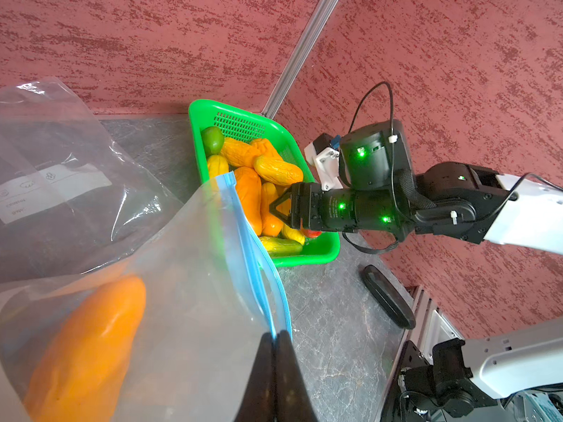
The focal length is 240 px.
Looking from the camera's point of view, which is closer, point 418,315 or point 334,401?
point 334,401

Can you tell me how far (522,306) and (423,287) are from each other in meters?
0.21

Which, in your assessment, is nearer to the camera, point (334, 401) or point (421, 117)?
point (334, 401)

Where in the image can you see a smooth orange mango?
(86,346)

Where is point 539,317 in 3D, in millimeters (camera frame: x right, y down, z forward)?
(609, 236, 578)

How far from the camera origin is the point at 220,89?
0.64 meters

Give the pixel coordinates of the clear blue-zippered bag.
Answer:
(195, 262)

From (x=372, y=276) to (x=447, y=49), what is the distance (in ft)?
1.69

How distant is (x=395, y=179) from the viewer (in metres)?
0.27

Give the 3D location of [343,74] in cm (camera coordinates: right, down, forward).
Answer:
(17.9, -37.0, 68.8)

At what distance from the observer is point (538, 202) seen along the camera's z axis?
237 millimetres

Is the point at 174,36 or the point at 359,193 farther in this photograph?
the point at 174,36

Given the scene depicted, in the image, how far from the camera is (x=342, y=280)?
0.56 metres

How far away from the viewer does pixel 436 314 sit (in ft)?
2.24

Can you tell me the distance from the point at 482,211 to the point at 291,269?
331 mm

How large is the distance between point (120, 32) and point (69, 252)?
0.35m

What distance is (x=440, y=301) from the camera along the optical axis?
0.70 metres

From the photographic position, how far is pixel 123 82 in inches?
18.11

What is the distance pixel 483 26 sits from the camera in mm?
499
